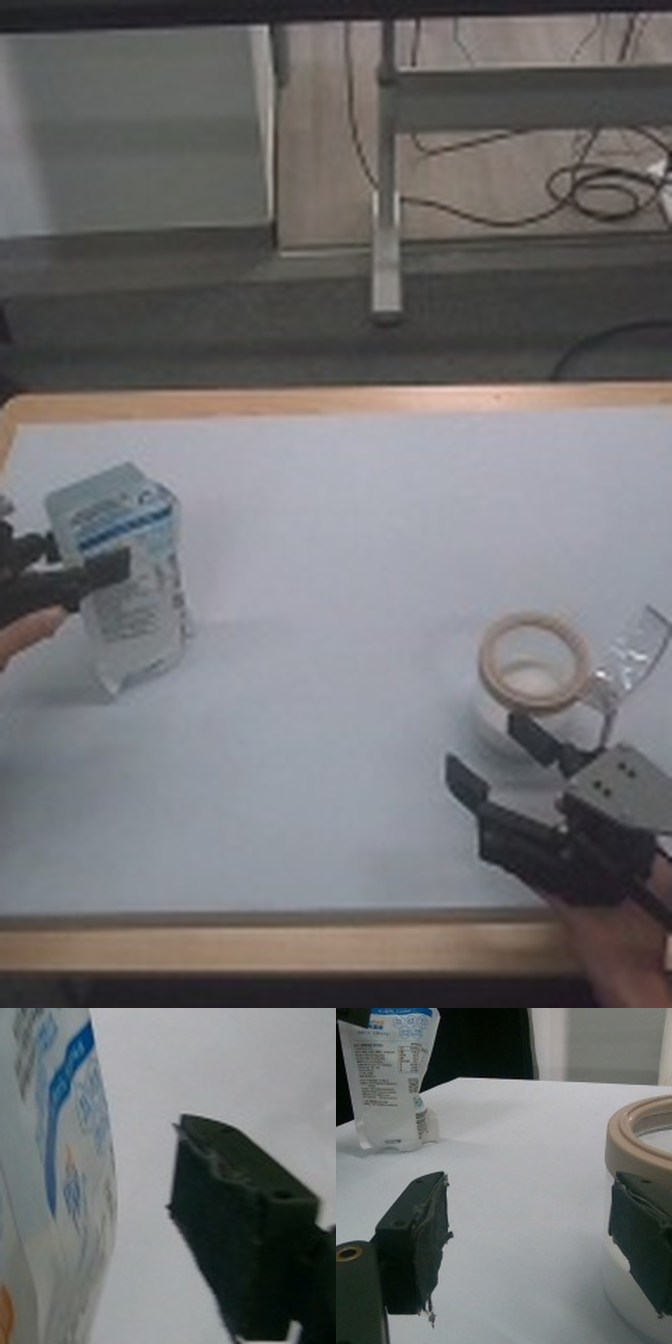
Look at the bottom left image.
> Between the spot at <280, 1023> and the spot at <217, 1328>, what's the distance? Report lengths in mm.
340 millimeters
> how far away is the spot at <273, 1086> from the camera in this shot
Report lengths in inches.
17.0 inches
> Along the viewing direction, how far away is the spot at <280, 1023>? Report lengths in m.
0.512 meters
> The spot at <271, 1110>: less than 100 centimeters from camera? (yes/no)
yes
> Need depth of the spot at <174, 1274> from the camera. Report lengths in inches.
10.8 inches
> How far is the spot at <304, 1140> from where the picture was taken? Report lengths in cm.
39.7 centimeters
